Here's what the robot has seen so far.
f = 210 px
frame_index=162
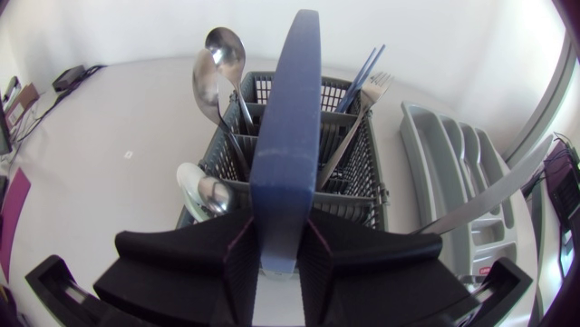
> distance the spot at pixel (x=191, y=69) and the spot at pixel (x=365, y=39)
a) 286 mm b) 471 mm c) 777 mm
b) 471 mm
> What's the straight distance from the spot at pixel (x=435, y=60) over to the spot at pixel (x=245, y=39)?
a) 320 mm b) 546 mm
b) 546 mm
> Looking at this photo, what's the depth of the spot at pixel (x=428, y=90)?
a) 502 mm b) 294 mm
a) 502 mm
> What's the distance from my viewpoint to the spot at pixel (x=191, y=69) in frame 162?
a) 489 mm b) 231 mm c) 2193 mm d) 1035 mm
a) 489 mm
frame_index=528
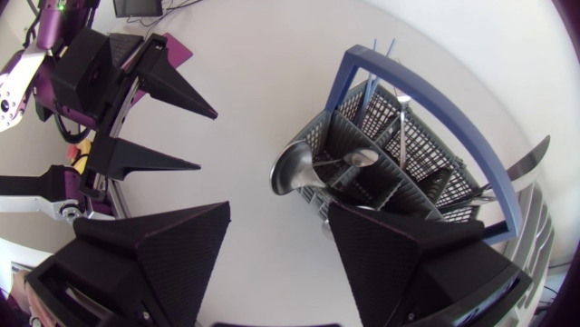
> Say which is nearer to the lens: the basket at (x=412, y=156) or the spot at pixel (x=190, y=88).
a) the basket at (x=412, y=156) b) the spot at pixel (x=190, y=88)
b) the spot at pixel (x=190, y=88)
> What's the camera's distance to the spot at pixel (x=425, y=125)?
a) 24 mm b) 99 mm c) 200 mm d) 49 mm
c) 200 mm
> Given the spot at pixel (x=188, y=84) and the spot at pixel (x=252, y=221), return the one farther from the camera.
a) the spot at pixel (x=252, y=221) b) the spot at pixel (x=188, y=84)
a) the spot at pixel (x=252, y=221)
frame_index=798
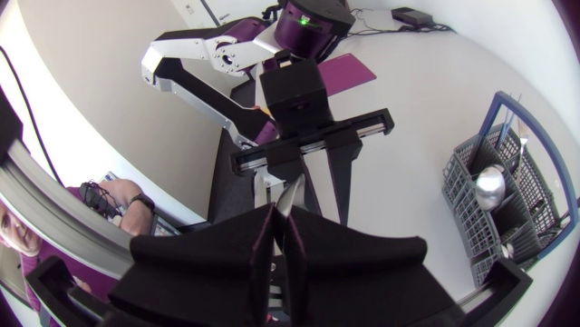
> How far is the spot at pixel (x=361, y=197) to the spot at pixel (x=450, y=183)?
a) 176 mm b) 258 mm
a) 176 mm
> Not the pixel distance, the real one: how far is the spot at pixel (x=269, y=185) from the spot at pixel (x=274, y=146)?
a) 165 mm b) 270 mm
b) 270 mm
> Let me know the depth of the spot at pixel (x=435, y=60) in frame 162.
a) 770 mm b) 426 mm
b) 426 mm
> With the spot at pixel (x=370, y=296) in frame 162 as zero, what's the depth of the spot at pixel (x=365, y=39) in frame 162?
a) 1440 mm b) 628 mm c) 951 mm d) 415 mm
d) 415 mm
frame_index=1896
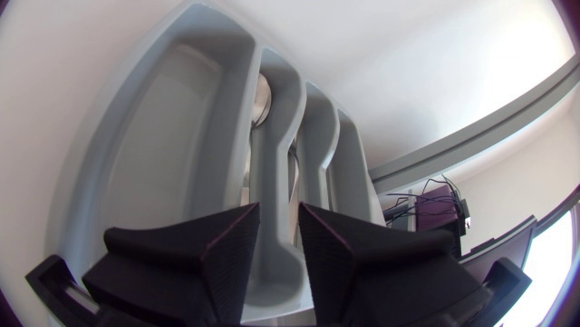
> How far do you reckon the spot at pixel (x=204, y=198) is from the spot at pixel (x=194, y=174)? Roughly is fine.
30 mm
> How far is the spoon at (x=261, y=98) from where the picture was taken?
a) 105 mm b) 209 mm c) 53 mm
b) 209 mm
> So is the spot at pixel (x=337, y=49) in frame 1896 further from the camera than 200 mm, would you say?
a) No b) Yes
b) Yes
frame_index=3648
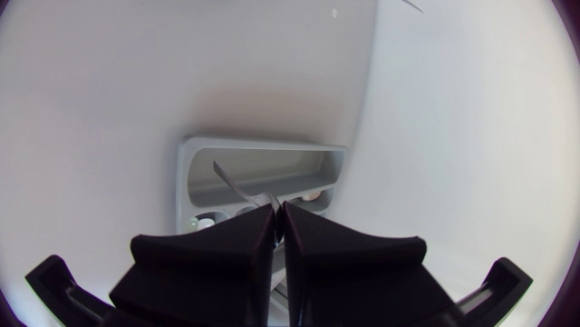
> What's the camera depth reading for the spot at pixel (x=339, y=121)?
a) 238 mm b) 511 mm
b) 511 mm
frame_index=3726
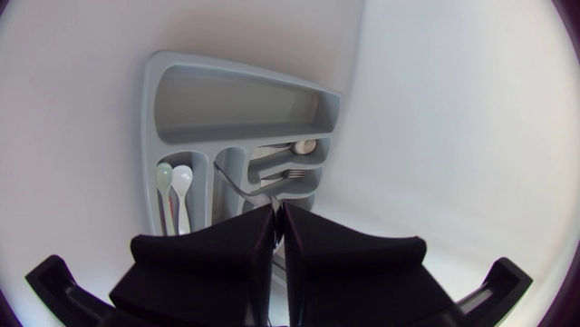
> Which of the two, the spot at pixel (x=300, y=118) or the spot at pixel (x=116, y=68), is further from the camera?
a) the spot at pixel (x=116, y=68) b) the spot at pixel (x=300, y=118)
b) the spot at pixel (x=300, y=118)
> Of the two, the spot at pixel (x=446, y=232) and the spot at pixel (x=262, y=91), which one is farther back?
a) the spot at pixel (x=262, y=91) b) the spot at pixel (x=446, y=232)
b) the spot at pixel (x=446, y=232)
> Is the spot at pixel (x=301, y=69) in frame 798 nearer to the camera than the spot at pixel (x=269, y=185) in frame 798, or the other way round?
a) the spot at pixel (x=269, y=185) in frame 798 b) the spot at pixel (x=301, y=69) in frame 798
b) the spot at pixel (x=301, y=69) in frame 798
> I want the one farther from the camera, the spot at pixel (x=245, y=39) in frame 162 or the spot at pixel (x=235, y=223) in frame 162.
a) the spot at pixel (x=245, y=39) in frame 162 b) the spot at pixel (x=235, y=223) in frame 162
a) the spot at pixel (x=245, y=39) in frame 162
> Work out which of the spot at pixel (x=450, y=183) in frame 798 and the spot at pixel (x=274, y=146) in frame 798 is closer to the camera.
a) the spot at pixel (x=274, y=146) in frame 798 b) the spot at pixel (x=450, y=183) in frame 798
a) the spot at pixel (x=274, y=146) in frame 798
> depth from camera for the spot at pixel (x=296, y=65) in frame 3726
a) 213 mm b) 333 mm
b) 333 mm
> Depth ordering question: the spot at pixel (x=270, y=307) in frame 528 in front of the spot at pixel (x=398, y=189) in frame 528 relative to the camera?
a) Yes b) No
b) No
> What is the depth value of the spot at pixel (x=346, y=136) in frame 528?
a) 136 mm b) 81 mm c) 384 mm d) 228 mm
d) 228 mm
